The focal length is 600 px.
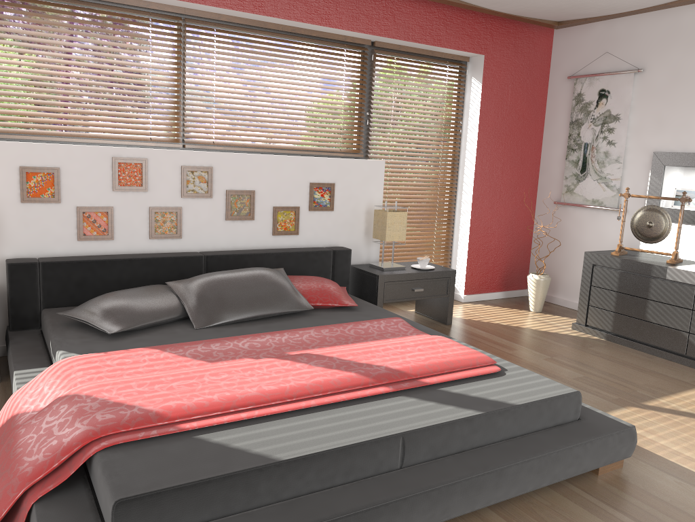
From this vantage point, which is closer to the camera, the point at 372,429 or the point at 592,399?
the point at 372,429

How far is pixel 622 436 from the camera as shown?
7.96 feet

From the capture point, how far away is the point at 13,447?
197 centimetres

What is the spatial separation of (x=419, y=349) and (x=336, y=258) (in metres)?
1.59

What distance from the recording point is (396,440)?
2.01 meters

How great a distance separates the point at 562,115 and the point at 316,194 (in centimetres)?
248

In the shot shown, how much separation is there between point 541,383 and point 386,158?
2.72m

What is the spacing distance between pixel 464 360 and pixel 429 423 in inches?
24.2

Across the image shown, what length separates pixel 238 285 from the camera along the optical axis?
3.30 meters

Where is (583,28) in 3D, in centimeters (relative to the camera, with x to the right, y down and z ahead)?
(200, -196, 509)

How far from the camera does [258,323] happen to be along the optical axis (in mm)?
3222

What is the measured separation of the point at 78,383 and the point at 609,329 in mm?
3601

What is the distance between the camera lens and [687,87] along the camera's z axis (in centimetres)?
436

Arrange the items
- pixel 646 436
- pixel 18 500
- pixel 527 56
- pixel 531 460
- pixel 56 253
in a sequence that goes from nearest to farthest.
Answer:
pixel 18 500
pixel 531 460
pixel 646 436
pixel 56 253
pixel 527 56

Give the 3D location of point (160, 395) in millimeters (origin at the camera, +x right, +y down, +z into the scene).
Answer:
(-653, 468, 2102)

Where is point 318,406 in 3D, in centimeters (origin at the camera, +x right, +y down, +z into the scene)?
(-11, 53, 220)

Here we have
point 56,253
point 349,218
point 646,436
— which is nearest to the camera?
point 646,436

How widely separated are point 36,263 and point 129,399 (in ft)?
5.26

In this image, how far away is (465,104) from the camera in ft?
17.1

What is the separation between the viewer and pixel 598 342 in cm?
431

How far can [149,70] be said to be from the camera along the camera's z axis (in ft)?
12.6

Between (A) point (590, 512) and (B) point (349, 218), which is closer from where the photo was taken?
(A) point (590, 512)

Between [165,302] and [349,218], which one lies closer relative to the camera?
[165,302]
